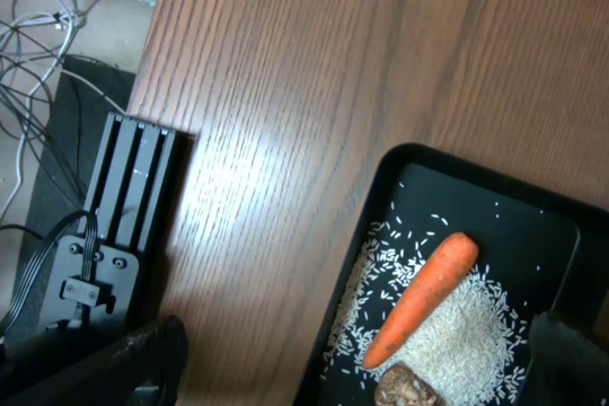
Question: Figure out whether the carrot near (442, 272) lies left or right of the hand.
Answer: right

Question: Say whether the arm needs to shift left or right to align with the black tray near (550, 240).
Answer: right

Question: By how much should the gripper move forward to bring its tips level with the carrot in cm? Number only.
Answer: 15.6

Question: How far is the black tray from where the picture was taken in cm? Number only.
Answer: 29.8

